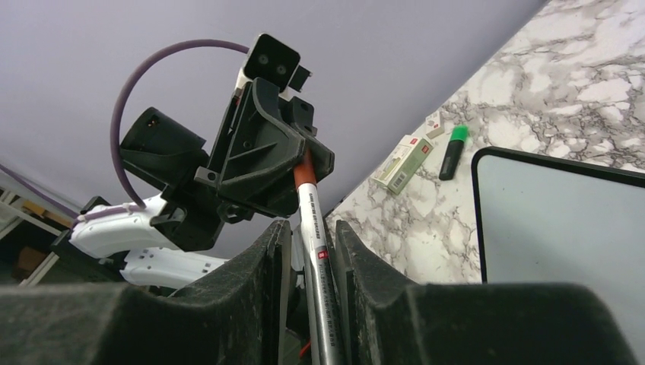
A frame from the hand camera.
Input: The small box at (392, 175): how wide? (Unit: centimetres) Answer in a sentence.
Output: For the small box at (392, 175), the width is 6 cm.
Input: The length of the small box at (392, 175) is what? (Unit: centimetres) Answer in a sentence.
Output: The longest measurement of the small box at (392, 175) is around 11 cm.
Input: Distance of the small box at (392, 175) from the lens? (Unit: centimetres) Answer in a sentence.
Output: The camera sees the small box at (392, 175) at a depth of 59 cm.
